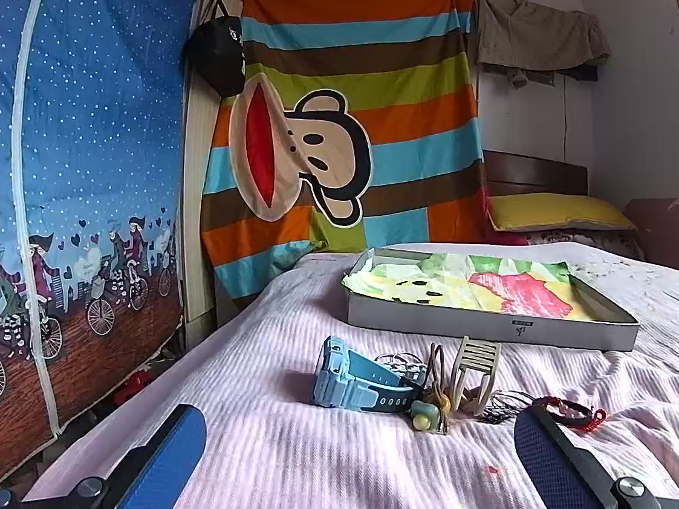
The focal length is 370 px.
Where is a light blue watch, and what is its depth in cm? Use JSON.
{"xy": [352, 383], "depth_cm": 23.1}
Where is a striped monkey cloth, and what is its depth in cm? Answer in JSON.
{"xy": [343, 135], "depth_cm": 164.0}
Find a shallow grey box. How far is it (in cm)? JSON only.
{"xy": [494, 329], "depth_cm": 36.2}
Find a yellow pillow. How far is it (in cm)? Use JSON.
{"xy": [554, 212], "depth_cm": 133.8}
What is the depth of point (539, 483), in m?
0.09
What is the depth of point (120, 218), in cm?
80.9
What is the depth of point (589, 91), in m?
1.62
